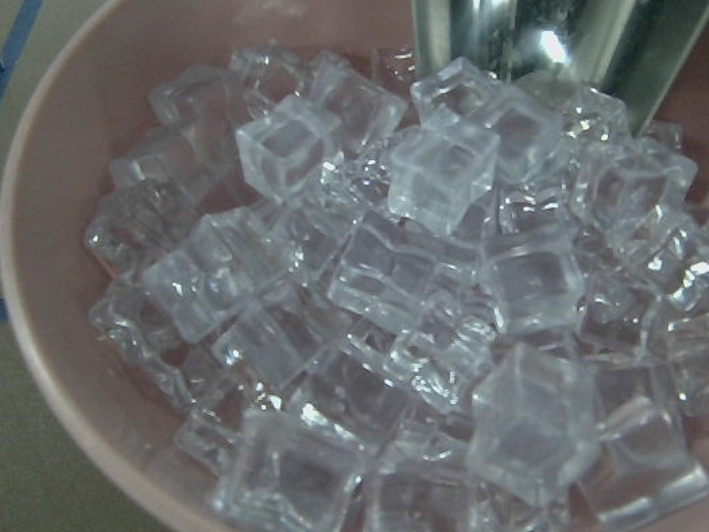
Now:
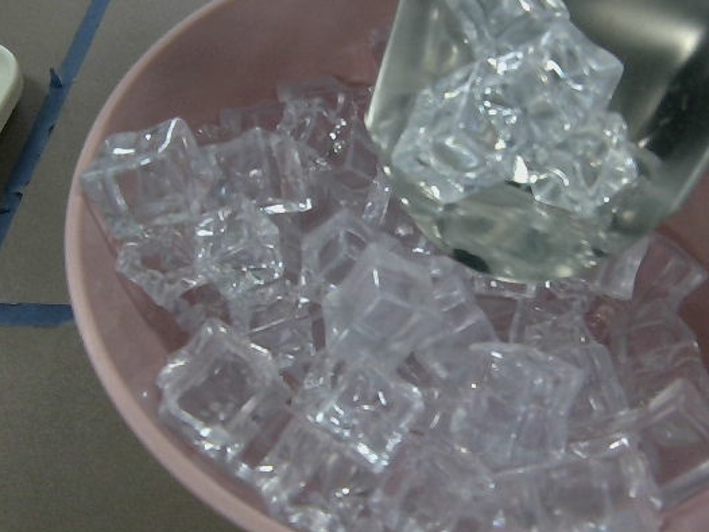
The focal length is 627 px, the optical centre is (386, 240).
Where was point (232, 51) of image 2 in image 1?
[162, 10]
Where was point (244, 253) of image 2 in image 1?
moved
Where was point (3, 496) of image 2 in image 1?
out of view
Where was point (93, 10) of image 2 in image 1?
out of view
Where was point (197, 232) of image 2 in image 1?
moved
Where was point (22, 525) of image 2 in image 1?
out of view
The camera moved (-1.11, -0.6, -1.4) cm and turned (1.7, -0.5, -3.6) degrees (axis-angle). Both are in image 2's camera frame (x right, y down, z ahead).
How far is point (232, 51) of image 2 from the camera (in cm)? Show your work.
Same point in image 1: (162, 10)
Lens distortion: small
Without the rotation = (162, 10) rotated by (-1.7, 0.5, 3.6) degrees = (185, 18)
Disparity in x = 185 - 232 = -47 px
Pixels from centre = 185 - 386 = -201 px
Depth = (focal length × move right - pixels from centre × move ahead) / disparity = (627 × (-1.11) - (-201) × (-1.4)) / (-47) = (-695.97 - 281.4) / (-47) = -977.37 / (-47) = 20.8 cm
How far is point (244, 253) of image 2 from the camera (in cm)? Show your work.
Same point in image 1: it moved, so can't triangulate
Depth by eye ≈ 18.1 cm
